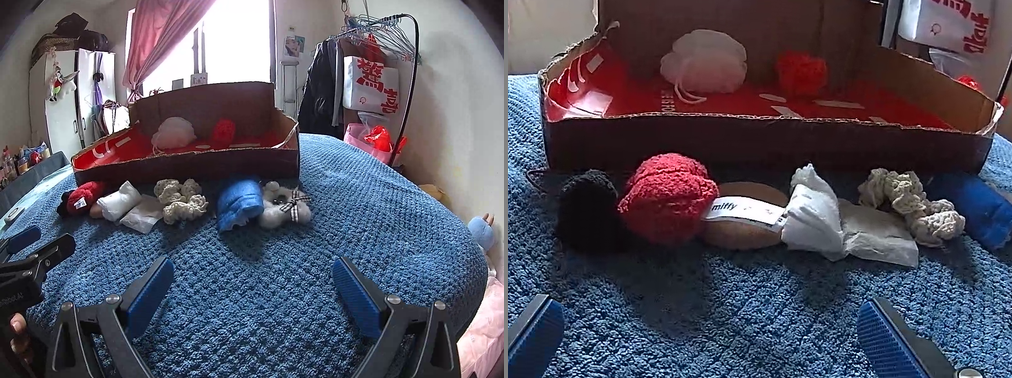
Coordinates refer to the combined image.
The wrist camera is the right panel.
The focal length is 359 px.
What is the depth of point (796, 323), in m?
0.13
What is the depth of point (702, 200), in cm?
15.2
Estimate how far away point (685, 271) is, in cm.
15.2
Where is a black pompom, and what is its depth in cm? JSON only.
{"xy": [591, 210], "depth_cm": 15.2}
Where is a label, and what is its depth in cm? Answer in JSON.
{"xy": [746, 216], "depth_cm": 13.7}
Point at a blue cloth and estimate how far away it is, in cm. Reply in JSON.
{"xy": [973, 204], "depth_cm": 18.8}
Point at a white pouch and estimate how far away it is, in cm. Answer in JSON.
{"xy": [813, 216], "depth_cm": 15.3}
